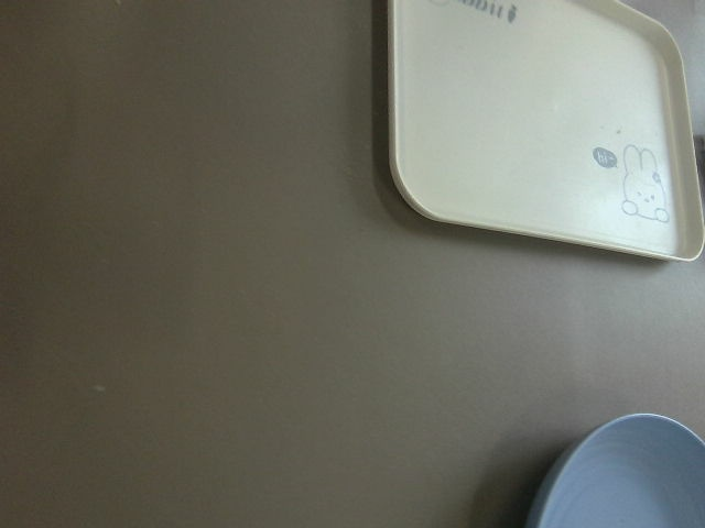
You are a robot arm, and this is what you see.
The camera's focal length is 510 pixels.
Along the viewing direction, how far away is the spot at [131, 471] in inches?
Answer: 8.8
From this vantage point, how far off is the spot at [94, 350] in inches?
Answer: 8.9
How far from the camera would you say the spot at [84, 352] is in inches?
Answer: 8.8
